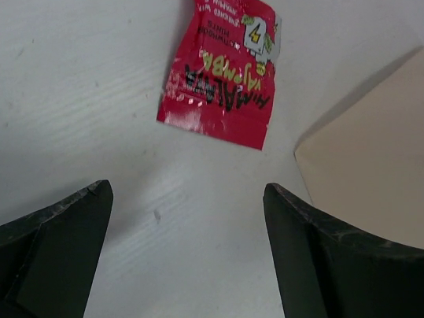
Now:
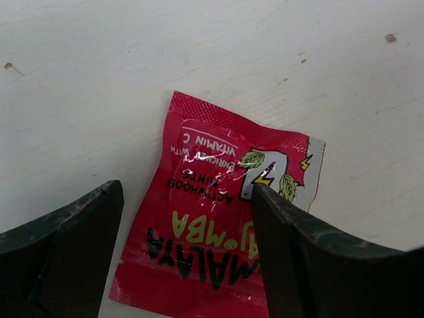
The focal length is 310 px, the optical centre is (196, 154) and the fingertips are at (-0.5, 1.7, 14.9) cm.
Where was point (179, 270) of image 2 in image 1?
[207, 96]
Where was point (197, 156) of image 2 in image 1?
[215, 12]
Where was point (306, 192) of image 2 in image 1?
[275, 48]
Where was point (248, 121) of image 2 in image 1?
out of view
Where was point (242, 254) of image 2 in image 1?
[244, 87]
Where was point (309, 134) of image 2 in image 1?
[274, 10]
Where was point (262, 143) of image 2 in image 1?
[252, 9]
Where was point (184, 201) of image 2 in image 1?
[209, 43]
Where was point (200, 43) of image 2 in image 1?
out of view
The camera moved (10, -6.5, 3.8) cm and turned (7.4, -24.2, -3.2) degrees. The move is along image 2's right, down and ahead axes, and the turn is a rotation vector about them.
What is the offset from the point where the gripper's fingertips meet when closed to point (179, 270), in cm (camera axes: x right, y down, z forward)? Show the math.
Match in image 1: (207, 96)
Lens distortion: small
Without the rotation = (207, 96) rotated by (-7.4, 24.2, 3.2) degrees = (350, 138)
Parallax in x = 350 − 179 = 171 px
Pixels from centre = 350 − 196 = 154 px
Depth = (focal length × move right − pixels from centre × move ahead) ÷ parallax = (310 × 10 − 154 × 3.8) ÷ 171 = (3100 − 585.2) ÷ 171 = 2514.8 ÷ 171 = 14.7 cm
Right of the camera = (x − centre x) × depth ÷ focal length = (179 − 196) × 14.7 ÷ 310 = -0.8 cm
Down from the camera = (y − centre y) × depth ÷ focal length = (270 − 154) × 14.7 ÷ 310 = 5.5 cm
From the fingertips = (right, down, depth) − fingertips = (-0.8, 5.5, 14.7) − (-0.5, 1.7, 14.9) = (-0.3, 3.8, -0.2) cm
Would the fingertips close on that exact spot? no
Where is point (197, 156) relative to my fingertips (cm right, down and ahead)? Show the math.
Match in image 1: (215, 12)
Lens distortion: small
Without the rotation = (215, 12) rotated by (-7.4, 24.2, 3.2) degrees = (362, 49)
Parallax in x = 362 − 197 = 165 px
Pixels from centre = 362 − 196 = 166 px
Depth = (focal length × move right − pixels from centre × move ahead) ÷ parallax = (310 × 10 − 166 × 3.8) ÷ 165 = (3100 − 630.8) ÷ 165 = 2469.2 ÷ 165 = 15.0 cm
Right of the camera = (x − centre x) × depth ÷ focal length = (197 − 196) × 15.0 ÷ 310 = 0.0 cm
Down from the camera = (y − centre y) × depth ÷ focal length = (156 − 154) × 15.0 ÷ 310 = 0.1 cm
From the fingertips = (right, down, depth) − fingertips = (0.0, 0.1, 15.0) − (-0.5, 1.7, 14.9) = (0.5, -1.6, 0.1) cm
Would the fingertips close on that exact spot? maybe
